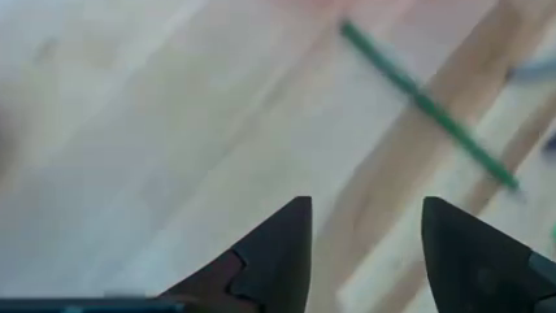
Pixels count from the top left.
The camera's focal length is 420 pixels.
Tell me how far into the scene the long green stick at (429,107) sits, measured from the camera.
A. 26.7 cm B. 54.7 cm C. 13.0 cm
A
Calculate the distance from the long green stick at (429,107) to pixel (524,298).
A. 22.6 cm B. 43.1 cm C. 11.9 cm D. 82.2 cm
A
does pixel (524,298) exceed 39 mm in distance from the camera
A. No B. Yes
B
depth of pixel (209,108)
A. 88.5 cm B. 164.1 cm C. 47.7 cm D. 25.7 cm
D
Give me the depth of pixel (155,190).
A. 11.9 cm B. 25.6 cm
B
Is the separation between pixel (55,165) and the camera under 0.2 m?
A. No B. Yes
A
